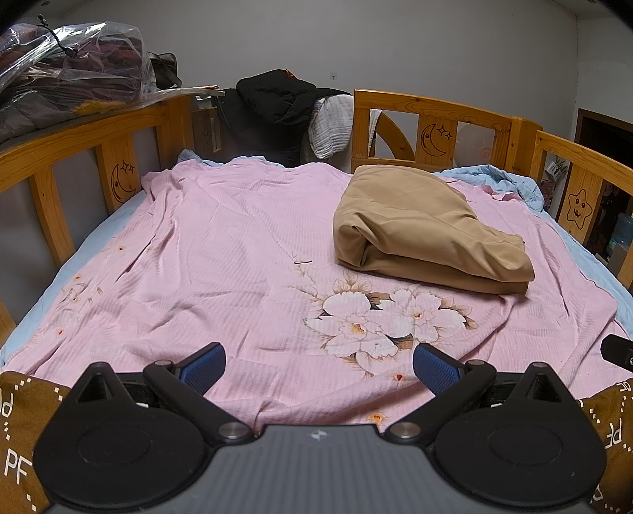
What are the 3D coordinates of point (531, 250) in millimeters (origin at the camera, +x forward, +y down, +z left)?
(469, -45, -414)

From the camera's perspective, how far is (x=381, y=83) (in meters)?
1.988

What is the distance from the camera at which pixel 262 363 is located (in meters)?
0.249

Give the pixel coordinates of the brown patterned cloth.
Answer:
(17, 435)

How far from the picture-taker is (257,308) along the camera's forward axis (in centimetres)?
30.8

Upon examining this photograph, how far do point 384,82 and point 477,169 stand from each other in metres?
1.706

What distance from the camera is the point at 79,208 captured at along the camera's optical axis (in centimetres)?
41.6

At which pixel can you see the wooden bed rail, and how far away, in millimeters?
(467, 118), 715 millimeters

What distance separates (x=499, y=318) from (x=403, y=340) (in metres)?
0.129

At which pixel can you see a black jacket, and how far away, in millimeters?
[276,103], 931 millimeters

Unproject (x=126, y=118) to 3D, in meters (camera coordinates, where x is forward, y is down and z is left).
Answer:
(0.492, -0.355, 0.442)

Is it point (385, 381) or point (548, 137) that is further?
point (548, 137)

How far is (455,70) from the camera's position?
1.858 metres

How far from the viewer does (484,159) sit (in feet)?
2.795

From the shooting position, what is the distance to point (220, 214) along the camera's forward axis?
0.486 m

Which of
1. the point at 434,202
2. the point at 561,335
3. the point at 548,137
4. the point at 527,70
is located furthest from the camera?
the point at 527,70

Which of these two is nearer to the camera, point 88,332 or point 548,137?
point 88,332

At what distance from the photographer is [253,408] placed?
19.1 centimetres

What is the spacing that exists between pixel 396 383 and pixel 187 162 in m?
0.729

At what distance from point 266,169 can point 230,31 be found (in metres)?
2.096

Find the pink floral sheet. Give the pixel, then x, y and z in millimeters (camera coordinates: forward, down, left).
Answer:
[237,245], at (418, -41, 122)
